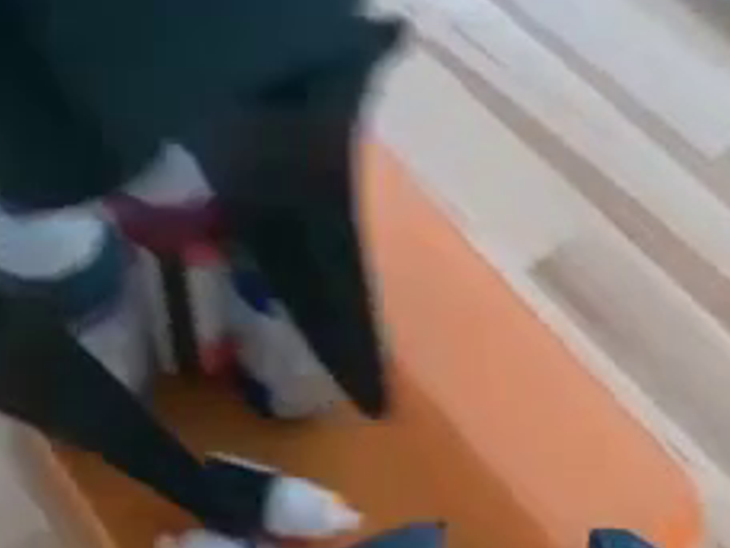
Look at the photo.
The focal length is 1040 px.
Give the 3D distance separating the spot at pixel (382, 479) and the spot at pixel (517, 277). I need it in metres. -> Approximately 0.095 m.
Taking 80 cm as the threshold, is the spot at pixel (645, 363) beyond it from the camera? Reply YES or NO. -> NO.
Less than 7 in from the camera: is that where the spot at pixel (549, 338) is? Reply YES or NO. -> NO.
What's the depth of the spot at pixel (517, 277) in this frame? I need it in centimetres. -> Roughly 37.2 cm from the viewpoint.
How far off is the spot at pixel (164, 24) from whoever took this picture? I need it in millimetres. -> That's 113 mm.
